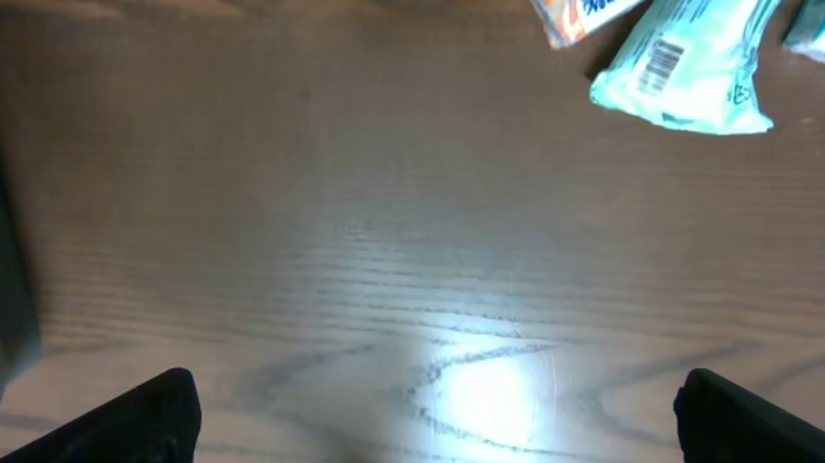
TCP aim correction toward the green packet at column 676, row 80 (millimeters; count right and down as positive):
(108, -33)
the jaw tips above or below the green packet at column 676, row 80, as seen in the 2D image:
below
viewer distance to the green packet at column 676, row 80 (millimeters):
219
